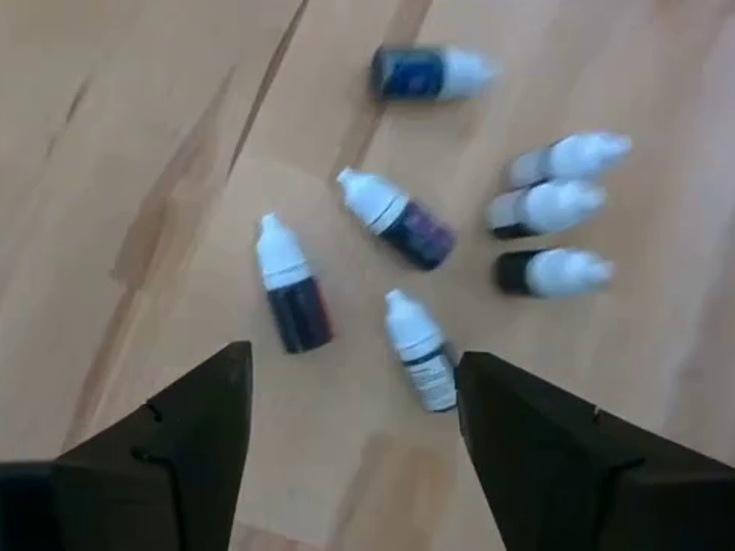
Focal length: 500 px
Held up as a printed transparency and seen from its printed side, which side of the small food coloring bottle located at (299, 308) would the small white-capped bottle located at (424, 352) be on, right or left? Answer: right
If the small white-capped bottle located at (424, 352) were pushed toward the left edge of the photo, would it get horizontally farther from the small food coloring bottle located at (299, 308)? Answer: no
